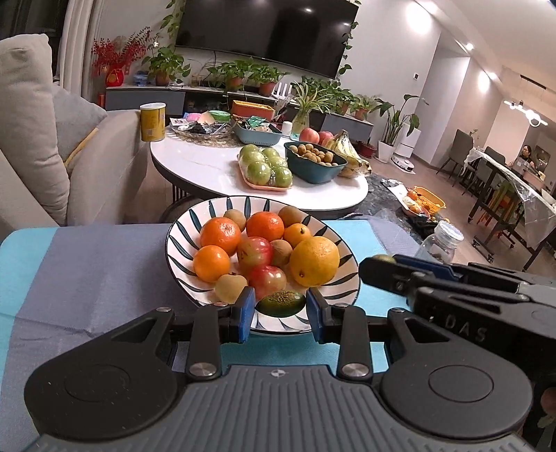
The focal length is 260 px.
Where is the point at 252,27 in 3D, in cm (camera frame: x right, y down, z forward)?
(-22.8, -183.1, 178.0)

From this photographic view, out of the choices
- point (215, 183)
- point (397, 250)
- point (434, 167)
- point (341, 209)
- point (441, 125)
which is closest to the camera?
point (397, 250)

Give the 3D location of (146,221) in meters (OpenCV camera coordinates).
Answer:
(-0.591, -0.052, 1.065)

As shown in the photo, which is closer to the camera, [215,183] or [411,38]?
[215,183]

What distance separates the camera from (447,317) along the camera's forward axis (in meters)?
0.088

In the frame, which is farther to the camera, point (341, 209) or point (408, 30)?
point (408, 30)

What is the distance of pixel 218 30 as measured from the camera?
170.5 centimetres

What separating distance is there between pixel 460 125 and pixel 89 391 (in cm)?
511.5

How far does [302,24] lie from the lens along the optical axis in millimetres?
1890

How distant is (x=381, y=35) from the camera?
7.167ft

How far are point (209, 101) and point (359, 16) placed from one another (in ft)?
6.171

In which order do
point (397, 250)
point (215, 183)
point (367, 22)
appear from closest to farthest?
point (397, 250), point (215, 183), point (367, 22)

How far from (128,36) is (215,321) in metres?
2.438

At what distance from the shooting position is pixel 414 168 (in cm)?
335.3

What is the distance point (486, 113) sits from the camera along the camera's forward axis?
3.554 metres

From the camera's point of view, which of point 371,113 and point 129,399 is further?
point 371,113

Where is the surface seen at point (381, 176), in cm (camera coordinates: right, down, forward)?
(54.9, -30.0, 129.5)

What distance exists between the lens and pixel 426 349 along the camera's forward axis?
0.061 metres

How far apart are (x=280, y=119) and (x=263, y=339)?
1.116 metres

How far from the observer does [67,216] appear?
429mm

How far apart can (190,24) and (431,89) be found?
360.3 cm

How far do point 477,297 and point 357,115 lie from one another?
2.980 metres

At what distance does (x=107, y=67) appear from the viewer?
1459mm
